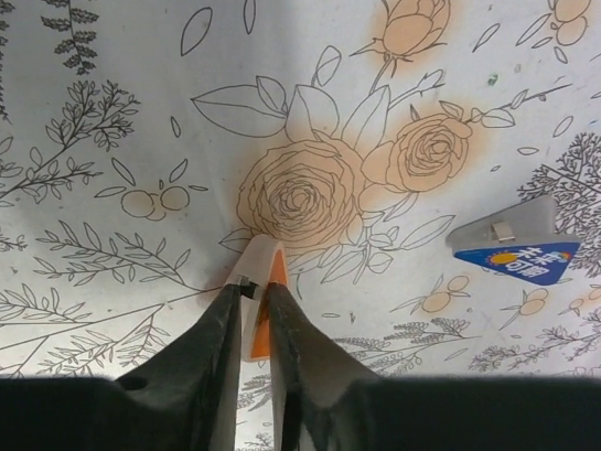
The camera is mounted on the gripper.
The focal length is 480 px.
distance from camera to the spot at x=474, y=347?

8.5 inches

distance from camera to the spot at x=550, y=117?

6.1 inches

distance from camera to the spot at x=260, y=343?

6.0 inches

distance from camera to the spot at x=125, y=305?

6.0 inches

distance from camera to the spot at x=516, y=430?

1.3 inches

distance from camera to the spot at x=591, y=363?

9.8 inches

